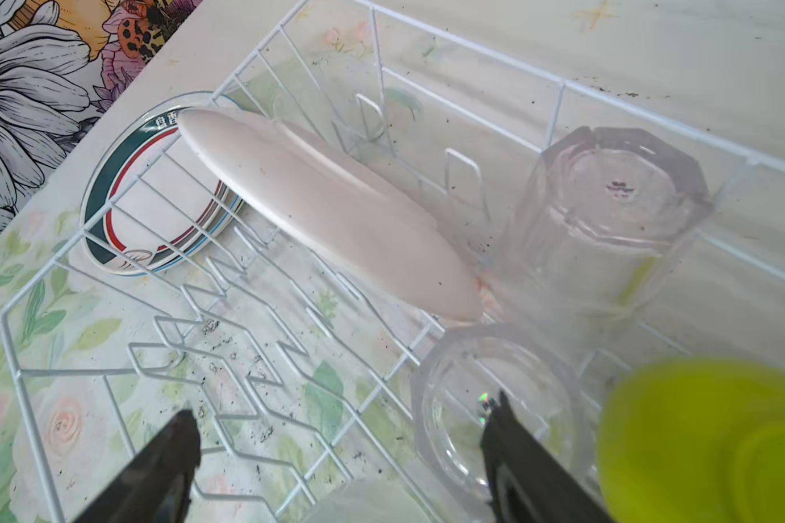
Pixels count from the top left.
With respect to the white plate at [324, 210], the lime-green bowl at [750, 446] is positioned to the right in the frame.
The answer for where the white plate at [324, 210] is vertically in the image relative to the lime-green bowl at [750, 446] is up.
